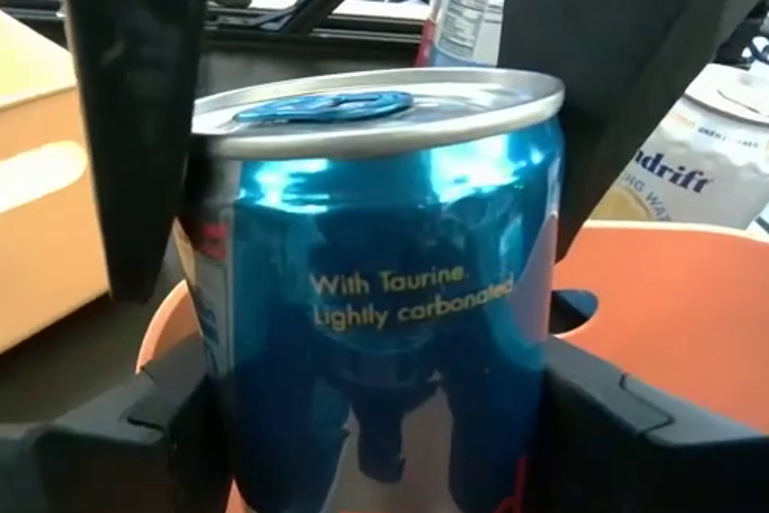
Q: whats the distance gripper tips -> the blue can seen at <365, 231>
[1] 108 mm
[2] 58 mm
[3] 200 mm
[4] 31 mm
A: [2]
